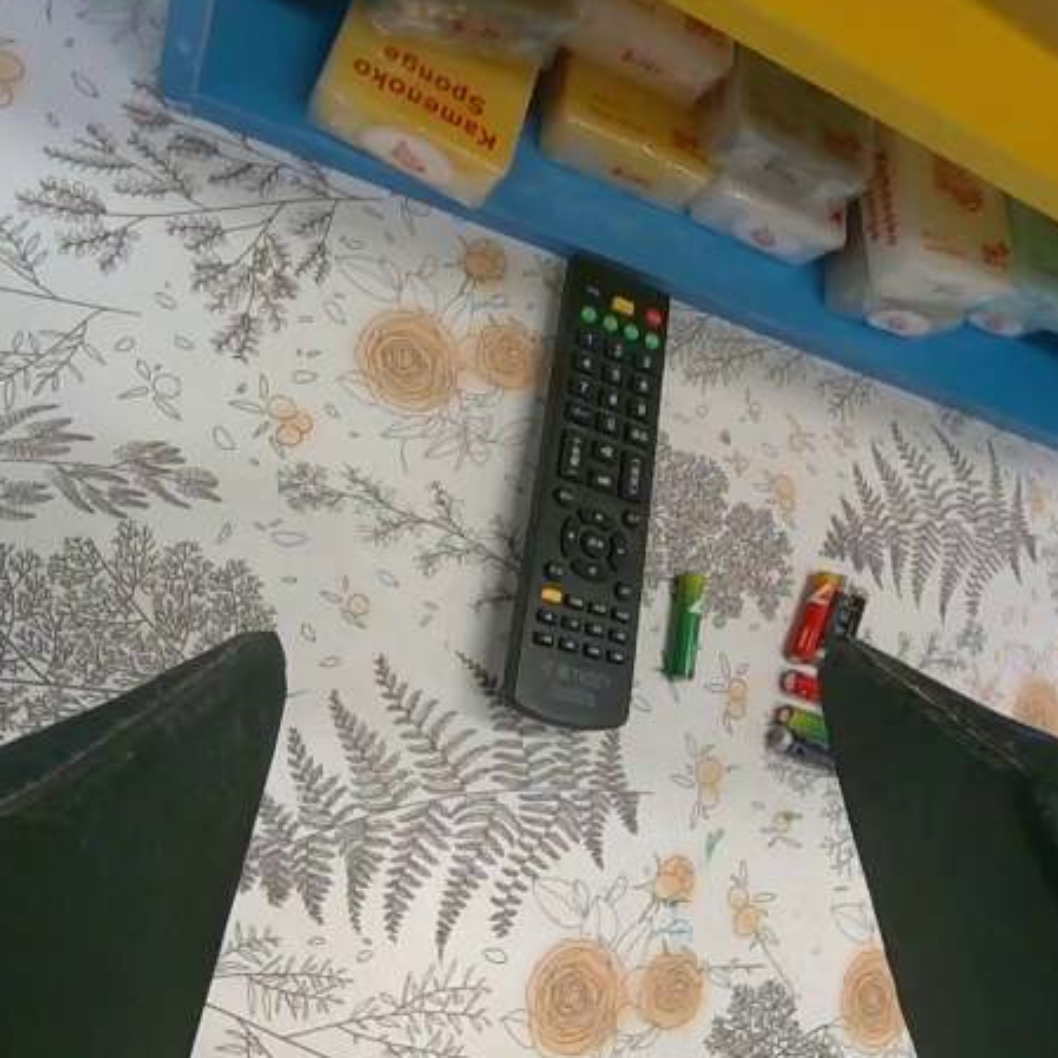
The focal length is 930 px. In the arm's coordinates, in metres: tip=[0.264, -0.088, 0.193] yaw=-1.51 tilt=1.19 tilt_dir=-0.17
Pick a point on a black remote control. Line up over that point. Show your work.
Black remote control: pixel (571, 653)
Where the gripper would land: (286, 715)
Offset right in the picture ≈ 0.090 m
Offset up in the picture ≈ 0.024 m
Picture right, in the arm's axes = (cos(yaw), sin(yaw)) = (cos(-1.51), sin(-1.51)) = (0.061, -0.998)
Picture up, in the arm's axes = (-sin(yaw), cos(yaw)) = (0.998, 0.061)
Move = offset right × picture right + offset up × picture up = 0.090 × (0.061, -0.998) + 0.024 × (0.998, 0.061) = (0.029, -0.088) m
Goal = tip + move = (0.264, -0.088) + (0.029, -0.088) = (0.293, -0.176) m
Distance to move = √(0.029² + (-0.088)²) = 0.093 m
Already lined up (within 0.02 m)? 0.093 ≥ 0.02, so no
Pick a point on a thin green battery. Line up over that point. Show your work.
Thin green battery: pixel (686, 585)
Where the gripper would land: (286, 715)
Offset right in the picture ≈ 0.152 m
Offset up in the picture ≈ 0.057 m
Picture right, in the arm's axes = (cos(yaw), sin(yaw)) = (cos(-1.51), sin(-1.51)) = (0.061, -0.998)
Picture up, in the arm's axes = (-sin(yaw), cos(yaw)) = (0.998, 0.061)
Move = offset right × picture right + offset up × picture up = 0.152 × (0.061, -0.998) + 0.057 × (0.998, 0.061) = (0.066, -0.148) m
Goal = tip + move = (0.264, -0.088) + (0.066, -0.148) = (0.330, -0.236) m
Distance to move = √(0.066² + (-0.148)²) = 0.162 m
Already lined up (within 0.02 m)? 0.162 ≥ 0.02, so no
